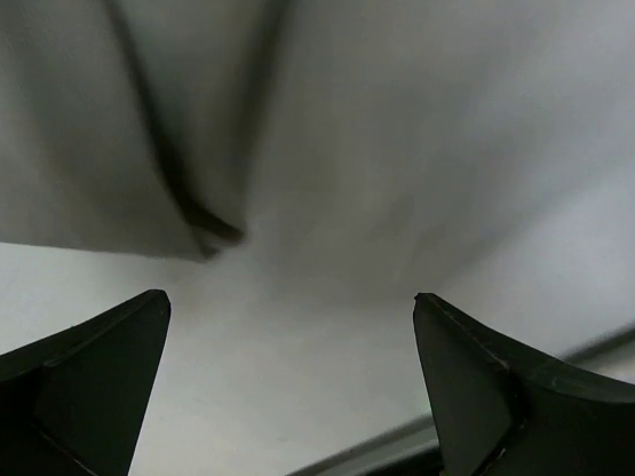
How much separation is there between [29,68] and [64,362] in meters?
0.067

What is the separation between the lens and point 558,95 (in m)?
0.117

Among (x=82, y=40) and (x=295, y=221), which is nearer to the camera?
(x=82, y=40)

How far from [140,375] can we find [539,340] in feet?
0.571

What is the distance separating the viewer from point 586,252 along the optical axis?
0.533ft

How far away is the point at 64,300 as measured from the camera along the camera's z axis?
162mm

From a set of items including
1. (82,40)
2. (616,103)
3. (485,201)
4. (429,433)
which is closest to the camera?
(82,40)

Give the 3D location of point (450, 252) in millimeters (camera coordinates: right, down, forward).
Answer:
(46, 5, 158)

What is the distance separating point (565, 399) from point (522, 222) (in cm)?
9.7

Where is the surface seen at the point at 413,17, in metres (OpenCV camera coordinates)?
(0.021, -0.048, 0.100)

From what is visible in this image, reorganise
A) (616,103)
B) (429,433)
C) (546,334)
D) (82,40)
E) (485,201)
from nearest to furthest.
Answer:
(82,40) → (616,103) → (485,201) → (546,334) → (429,433)

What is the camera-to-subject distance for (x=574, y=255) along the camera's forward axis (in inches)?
6.45

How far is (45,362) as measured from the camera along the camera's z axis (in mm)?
84

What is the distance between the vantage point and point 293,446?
0.285 metres

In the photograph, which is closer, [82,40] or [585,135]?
[82,40]

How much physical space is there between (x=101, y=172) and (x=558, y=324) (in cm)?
19.1

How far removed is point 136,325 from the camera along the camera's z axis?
123 mm

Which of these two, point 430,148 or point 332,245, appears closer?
point 430,148

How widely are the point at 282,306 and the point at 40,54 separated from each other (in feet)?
0.366

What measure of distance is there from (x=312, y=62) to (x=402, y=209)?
5.6cm

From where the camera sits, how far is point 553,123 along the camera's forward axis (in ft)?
0.402

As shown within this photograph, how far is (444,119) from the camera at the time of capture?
120 mm

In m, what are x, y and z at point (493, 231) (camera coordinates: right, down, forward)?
(0.059, -0.002, 0.152)
